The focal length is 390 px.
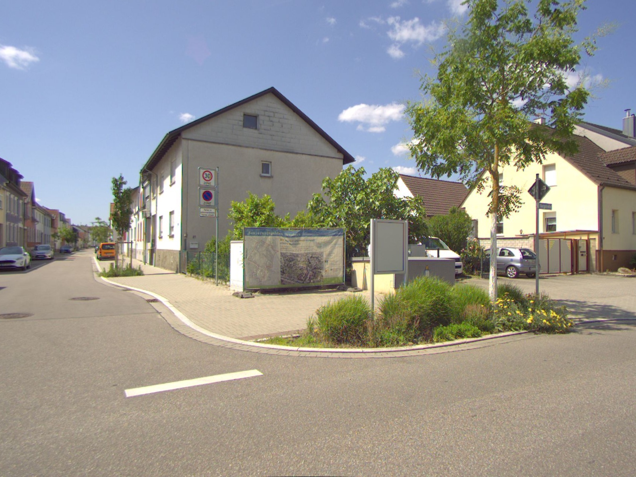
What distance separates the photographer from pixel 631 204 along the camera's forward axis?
26.1 meters

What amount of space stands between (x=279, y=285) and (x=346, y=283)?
2799mm

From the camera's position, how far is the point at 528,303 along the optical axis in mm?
8467

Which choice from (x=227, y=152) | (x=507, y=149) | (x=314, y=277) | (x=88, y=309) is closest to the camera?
(x=88, y=309)

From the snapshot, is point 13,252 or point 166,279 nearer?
point 166,279

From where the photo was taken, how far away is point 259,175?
22.9 meters

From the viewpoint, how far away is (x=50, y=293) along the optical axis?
11617 millimetres

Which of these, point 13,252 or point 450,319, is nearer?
point 450,319

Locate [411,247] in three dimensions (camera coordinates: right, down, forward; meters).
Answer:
(3.56, 0.32, 15.06)

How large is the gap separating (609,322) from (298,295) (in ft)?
24.0

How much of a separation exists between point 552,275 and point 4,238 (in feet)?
158

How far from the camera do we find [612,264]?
24.6m

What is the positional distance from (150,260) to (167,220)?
28.4 feet

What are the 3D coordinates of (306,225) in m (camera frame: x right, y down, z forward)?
(-0.45, -0.48, 14.95)

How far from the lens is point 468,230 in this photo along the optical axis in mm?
19187

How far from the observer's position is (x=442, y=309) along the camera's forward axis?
299 inches

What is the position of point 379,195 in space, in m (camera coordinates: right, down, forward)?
(2.27, -1.51, 14.48)

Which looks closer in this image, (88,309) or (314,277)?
(88,309)

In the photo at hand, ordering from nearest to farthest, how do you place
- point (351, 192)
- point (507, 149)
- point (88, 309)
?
point (88, 309)
point (507, 149)
point (351, 192)

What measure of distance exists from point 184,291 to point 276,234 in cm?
342

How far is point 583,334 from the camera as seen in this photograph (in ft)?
24.0

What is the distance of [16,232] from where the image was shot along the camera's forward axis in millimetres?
45645

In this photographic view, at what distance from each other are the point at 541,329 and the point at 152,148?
74.1 ft
